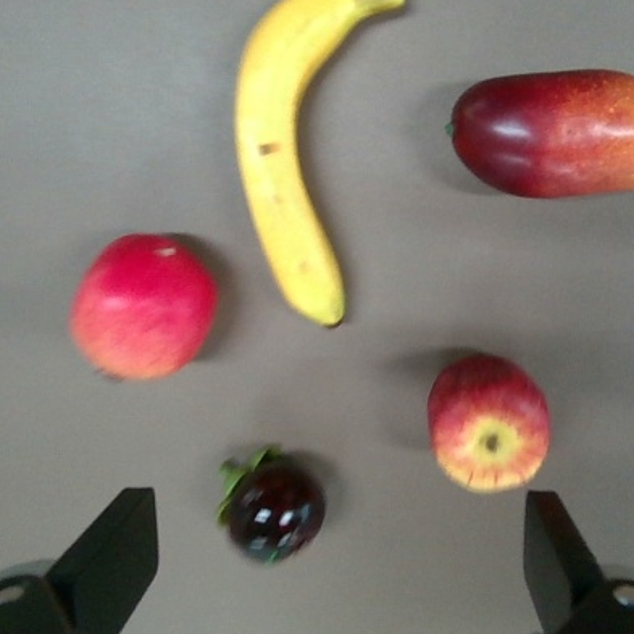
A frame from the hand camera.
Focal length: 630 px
Lining my fingers up with the apple takes a sideways move of three inches right.
The approach-axis offset between the TCP and the apple is six inches.
